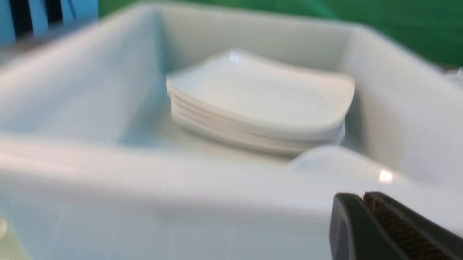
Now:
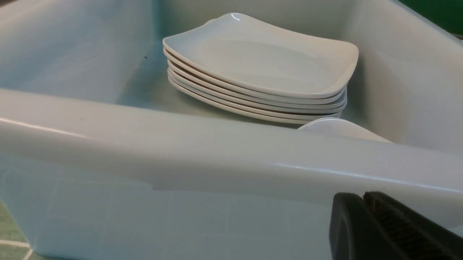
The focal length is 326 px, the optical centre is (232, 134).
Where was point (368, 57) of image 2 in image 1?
[364, 89]
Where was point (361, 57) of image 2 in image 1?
[357, 89]
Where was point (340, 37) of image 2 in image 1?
[338, 68]
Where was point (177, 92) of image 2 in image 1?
[180, 125]
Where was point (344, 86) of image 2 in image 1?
[341, 118]
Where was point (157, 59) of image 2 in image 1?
[161, 92]
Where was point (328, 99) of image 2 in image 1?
[325, 131]
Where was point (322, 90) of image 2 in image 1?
[319, 122]
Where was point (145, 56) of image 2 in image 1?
[150, 90]
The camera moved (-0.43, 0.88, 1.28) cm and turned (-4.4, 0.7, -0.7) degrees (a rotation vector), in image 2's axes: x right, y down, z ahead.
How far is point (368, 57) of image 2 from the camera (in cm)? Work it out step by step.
Match in image 1: (364, 89)
Lens distortion: small
With the camera's turn undone = (364, 89) rotated by (4.4, -0.7, 0.7) degrees = (362, 65)
Parallax in y = 65 − 57 = 8 px, too small to triangulate
Estimated depth ≈ 49.2 cm
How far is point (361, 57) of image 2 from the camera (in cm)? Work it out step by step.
Match in image 1: (357, 89)
Lens distortion: small
With the camera's turn undone = (357, 89) rotated by (4.4, -0.7, 0.7) degrees = (355, 65)
Parallax in y = 65 − 57 = 8 px, too small to triangulate
Estimated depth ≈ 51.4 cm
